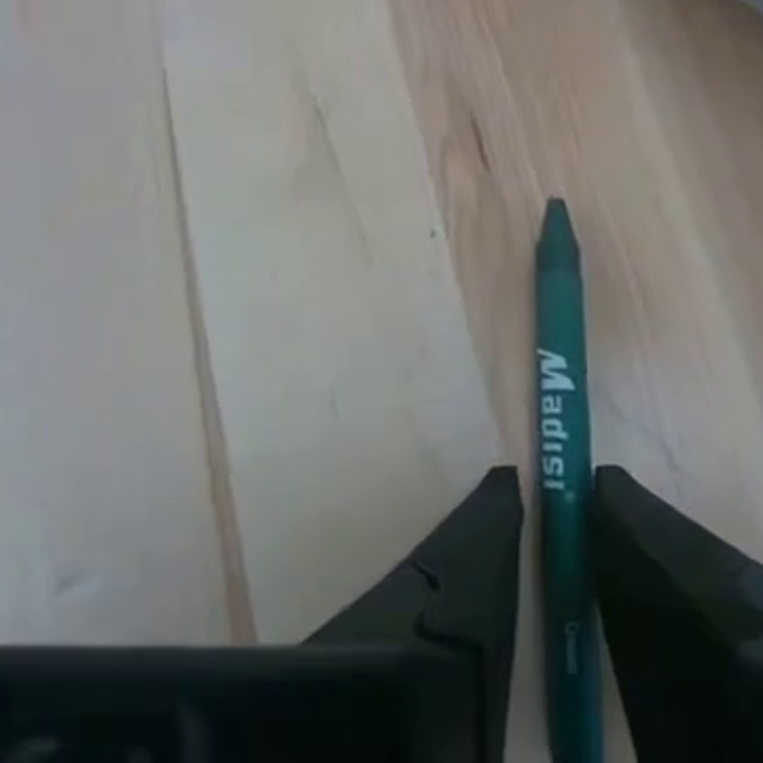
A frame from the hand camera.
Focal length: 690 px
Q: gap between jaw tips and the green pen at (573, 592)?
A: 2.6 cm
